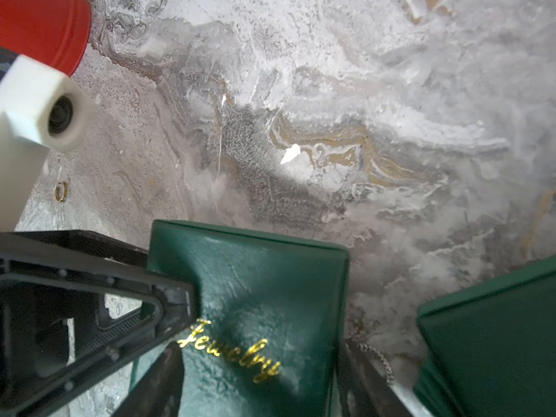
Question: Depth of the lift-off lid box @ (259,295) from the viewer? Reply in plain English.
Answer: That's 0.099 m.

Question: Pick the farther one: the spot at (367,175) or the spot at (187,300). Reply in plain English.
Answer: The spot at (367,175), by depth.

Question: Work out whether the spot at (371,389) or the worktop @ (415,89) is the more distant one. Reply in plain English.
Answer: The worktop @ (415,89) is more distant.

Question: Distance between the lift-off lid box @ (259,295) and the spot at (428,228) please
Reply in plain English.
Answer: They're about 0.074 m apart.

